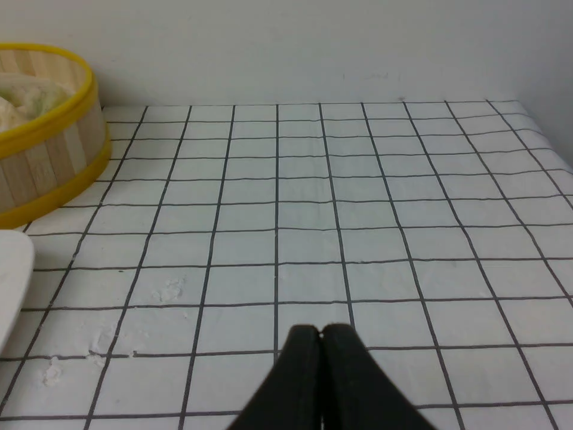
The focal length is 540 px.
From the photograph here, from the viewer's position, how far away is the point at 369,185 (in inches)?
18.18

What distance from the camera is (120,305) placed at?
0.346 meters

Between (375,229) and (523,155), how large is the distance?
0.630 ft

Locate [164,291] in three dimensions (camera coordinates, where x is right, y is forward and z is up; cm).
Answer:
(-7.9, 35.5, -5.0)

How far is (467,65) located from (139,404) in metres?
0.483

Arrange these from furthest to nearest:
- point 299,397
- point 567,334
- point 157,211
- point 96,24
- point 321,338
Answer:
point 96,24 > point 157,211 > point 567,334 > point 321,338 > point 299,397

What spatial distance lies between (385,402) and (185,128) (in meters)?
0.506

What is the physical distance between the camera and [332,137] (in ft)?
1.766

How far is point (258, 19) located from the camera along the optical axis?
55.5cm

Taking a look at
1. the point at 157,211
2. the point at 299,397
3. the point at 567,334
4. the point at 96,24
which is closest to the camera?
the point at 299,397

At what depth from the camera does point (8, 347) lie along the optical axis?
31.9 centimetres

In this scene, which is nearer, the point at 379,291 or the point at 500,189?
the point at 379,291

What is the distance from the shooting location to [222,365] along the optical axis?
0.303 metres

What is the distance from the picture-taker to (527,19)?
0.558m

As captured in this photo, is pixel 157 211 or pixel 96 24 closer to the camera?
pixel 157 211

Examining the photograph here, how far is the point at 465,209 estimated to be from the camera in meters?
0.427

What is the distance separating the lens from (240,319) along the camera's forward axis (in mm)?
332

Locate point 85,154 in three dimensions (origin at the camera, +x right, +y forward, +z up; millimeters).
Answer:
(-169, 463, 50)

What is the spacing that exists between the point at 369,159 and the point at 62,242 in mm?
268

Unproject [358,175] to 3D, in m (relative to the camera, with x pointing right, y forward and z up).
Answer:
(0.063, 0.474, 0.034)

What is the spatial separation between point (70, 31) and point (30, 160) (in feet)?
0.684

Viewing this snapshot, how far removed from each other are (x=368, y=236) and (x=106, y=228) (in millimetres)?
198

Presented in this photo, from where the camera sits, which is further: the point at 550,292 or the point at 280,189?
the point at 280,189
